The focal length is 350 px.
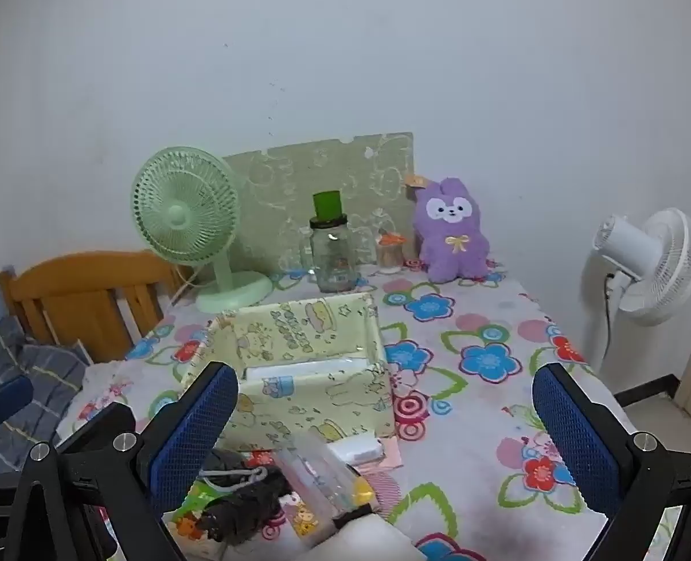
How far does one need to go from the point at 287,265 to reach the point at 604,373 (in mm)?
1064

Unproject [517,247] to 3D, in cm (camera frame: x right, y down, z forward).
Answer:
(40.4, -7.6, 76.0)

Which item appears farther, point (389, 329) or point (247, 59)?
point (247, 59)

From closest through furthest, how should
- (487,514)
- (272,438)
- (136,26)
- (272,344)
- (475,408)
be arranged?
(487,514)
(272,438)
(475,408)
(272,344)
(136,26)

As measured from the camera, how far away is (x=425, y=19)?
0.577 m

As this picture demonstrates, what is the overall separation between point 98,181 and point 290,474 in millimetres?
882

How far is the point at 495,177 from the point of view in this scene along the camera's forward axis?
27.63 inches

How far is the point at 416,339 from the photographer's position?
488mm

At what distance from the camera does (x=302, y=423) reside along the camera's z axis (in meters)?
0.311

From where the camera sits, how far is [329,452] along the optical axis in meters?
0.266

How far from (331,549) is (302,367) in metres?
0.255

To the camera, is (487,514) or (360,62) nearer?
(487,514)

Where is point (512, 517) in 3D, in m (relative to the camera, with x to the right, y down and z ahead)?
(0.128, 0.195, 0.215)

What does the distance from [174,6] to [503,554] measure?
1.069 metres

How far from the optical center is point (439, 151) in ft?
2.267

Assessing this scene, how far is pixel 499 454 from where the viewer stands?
0.280 m

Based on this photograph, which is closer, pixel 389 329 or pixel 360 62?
pixel 389 329

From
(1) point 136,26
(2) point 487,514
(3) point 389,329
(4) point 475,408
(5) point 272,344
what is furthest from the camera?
(1) point 136,26

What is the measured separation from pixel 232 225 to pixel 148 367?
0.278 meters

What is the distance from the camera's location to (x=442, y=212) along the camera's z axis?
64.7 centimetres

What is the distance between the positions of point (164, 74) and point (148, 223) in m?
0.388

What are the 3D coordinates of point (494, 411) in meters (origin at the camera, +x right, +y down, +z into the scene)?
(0.153, 0.141, 0.331)

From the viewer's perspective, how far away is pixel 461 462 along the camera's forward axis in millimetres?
284
